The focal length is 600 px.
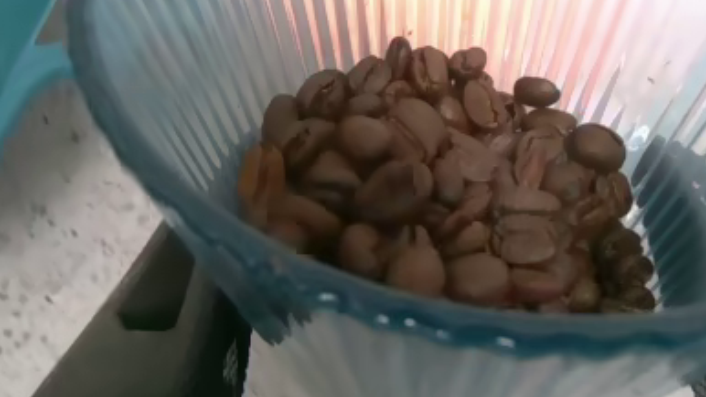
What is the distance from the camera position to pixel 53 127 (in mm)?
225

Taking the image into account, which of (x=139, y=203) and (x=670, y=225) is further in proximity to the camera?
(x=139, y=203)

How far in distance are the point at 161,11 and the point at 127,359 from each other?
0.163 ft

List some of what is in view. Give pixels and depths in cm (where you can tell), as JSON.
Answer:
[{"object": "cup", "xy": [562, 375]}, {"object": "solid", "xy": [450, 193], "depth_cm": 10.4}]

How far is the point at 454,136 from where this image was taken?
0.369 feet

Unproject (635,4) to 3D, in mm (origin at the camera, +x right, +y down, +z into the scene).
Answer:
(60, -41, 119)

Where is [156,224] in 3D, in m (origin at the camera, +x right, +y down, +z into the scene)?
(-0.074, 0.010, 0.234)

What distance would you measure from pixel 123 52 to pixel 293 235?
0.04 metres

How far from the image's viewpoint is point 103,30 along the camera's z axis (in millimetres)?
74

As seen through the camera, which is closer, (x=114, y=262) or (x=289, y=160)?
(x=289, y=160)

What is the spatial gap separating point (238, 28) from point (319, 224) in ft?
0.13

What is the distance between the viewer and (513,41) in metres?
0.14

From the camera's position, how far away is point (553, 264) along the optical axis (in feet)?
0.34

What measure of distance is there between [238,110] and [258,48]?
0.01 meters

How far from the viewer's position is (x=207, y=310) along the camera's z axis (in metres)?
0.09

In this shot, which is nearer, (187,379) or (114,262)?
(187,379)

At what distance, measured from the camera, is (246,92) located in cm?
11.5

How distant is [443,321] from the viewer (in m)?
0.05
